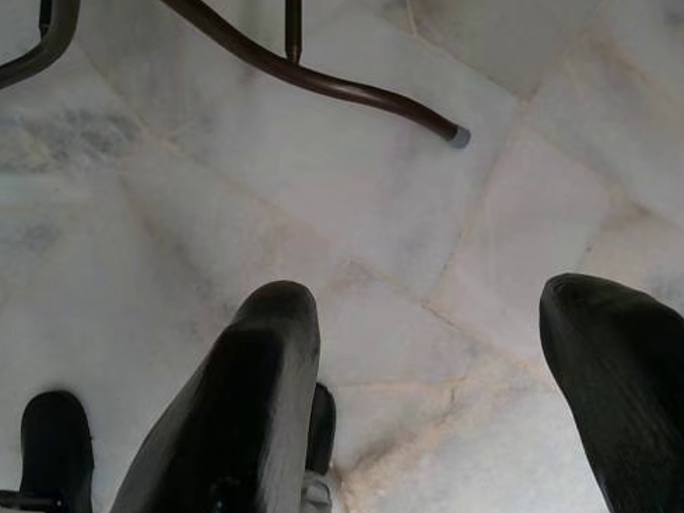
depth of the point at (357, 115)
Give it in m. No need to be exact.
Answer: 0.70 m
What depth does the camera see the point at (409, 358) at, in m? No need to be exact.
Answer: 0.65 m
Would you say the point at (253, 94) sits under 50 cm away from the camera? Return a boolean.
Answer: false
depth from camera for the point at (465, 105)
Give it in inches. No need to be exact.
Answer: 28 in
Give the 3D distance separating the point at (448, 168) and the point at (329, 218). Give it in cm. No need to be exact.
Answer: 16 cm
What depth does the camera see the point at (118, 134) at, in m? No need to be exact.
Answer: 0.71 m
